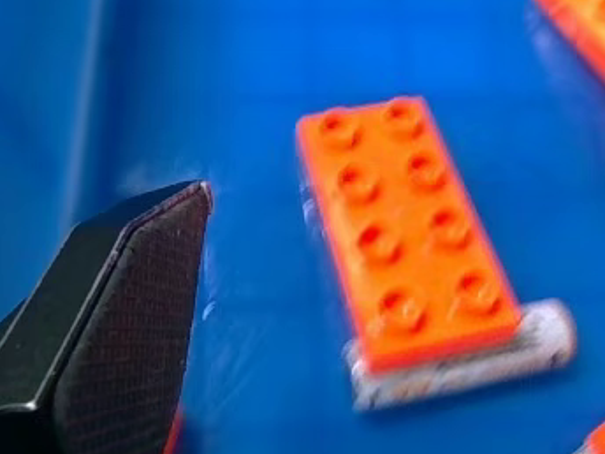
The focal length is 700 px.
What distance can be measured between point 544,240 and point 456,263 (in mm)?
34

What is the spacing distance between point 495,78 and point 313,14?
0.05 metres

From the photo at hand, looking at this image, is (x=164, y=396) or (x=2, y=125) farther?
(x=2, y=125)

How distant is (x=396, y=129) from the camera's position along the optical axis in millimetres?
155

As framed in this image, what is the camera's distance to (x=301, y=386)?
0.15 metres

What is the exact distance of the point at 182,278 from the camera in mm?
90

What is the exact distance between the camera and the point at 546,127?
174 millimetres

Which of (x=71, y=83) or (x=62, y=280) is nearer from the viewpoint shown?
(x=62, y=280)

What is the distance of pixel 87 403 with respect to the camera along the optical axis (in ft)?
0.21

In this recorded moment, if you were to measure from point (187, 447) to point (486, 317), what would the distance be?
0.209 feet

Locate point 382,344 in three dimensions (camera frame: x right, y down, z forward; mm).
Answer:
(15, 22, 133)

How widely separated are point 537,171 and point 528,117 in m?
0.02

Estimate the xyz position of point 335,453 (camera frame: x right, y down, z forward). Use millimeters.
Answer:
(7, 45, 143)

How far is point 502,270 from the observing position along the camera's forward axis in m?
0.16

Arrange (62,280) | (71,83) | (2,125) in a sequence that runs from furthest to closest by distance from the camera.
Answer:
(71,83), (2,125), (62,280)

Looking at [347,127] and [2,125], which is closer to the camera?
[2,125]

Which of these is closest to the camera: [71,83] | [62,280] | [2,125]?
[62,280]

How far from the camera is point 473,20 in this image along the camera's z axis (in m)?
0.19

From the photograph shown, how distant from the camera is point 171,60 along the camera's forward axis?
175mm

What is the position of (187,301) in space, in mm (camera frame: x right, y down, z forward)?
(-15, 10, 93)

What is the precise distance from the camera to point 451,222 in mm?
146

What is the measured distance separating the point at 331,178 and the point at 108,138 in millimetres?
54

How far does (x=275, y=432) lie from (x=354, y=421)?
16 millimetres
